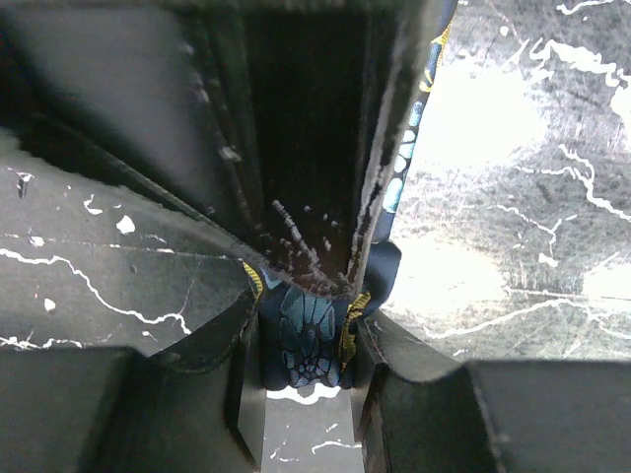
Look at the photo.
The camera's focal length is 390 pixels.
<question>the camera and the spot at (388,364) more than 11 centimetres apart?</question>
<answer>no</answer>
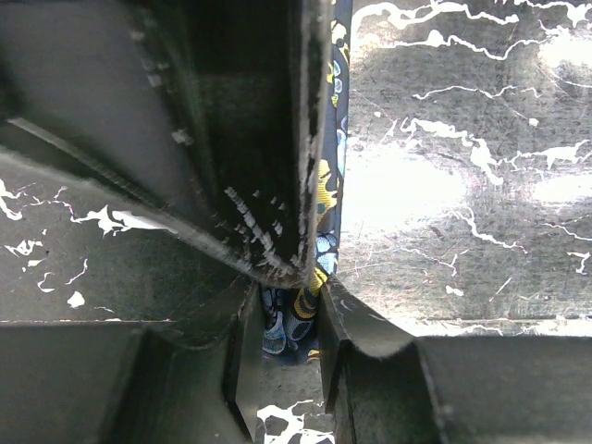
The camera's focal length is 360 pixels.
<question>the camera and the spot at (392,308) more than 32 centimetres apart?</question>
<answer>no</answer>
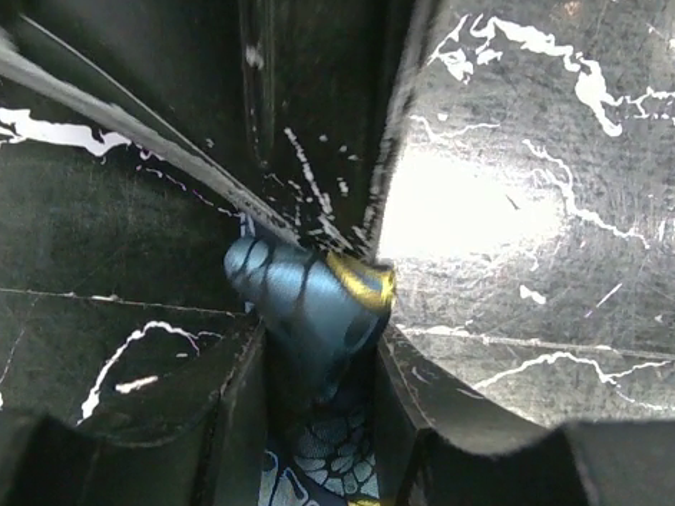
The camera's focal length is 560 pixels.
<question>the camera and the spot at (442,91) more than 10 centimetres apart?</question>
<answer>yes</answer>
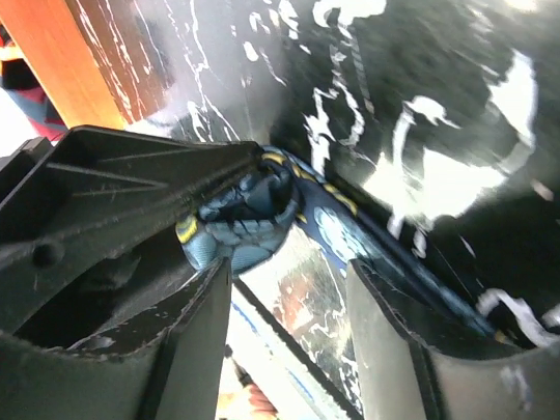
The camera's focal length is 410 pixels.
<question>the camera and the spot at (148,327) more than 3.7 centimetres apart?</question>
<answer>yes</answer>
